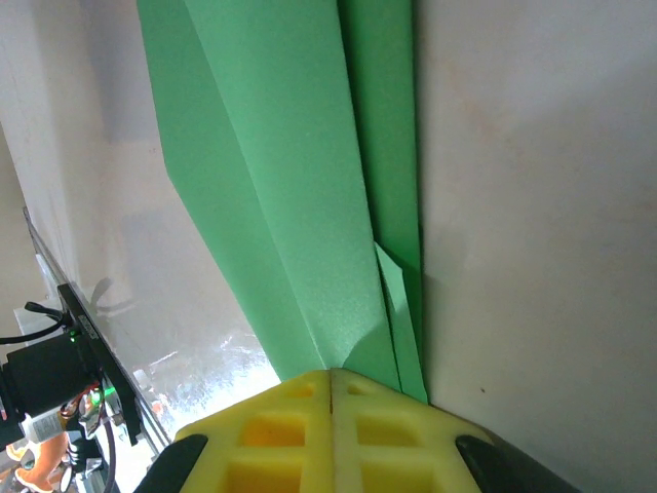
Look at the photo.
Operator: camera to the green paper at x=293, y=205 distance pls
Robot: The depth is 8.5 cm.
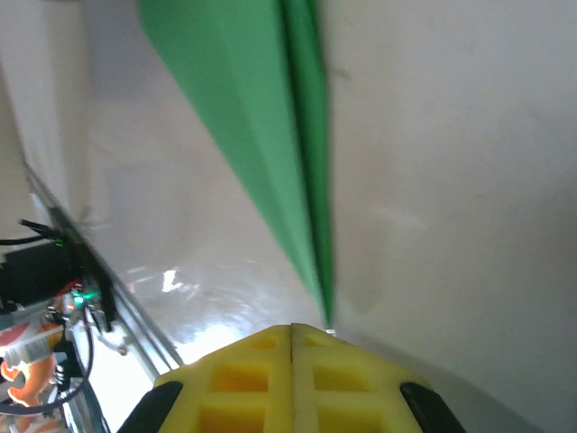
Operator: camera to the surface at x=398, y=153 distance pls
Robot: The depth is 7.4 cm.
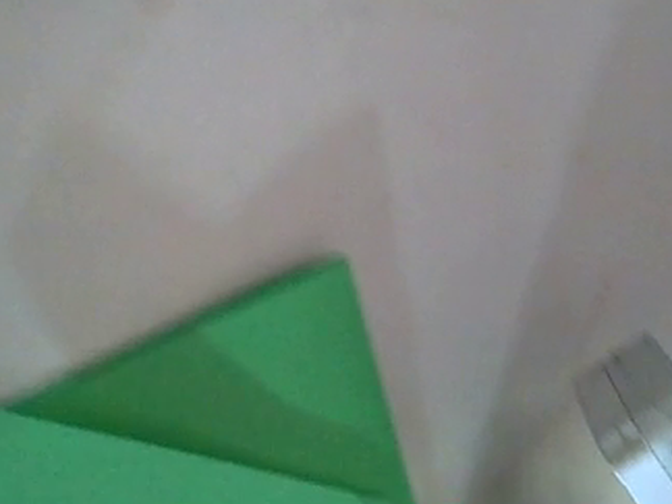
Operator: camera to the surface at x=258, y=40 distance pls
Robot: The depth is 17.7 cm.
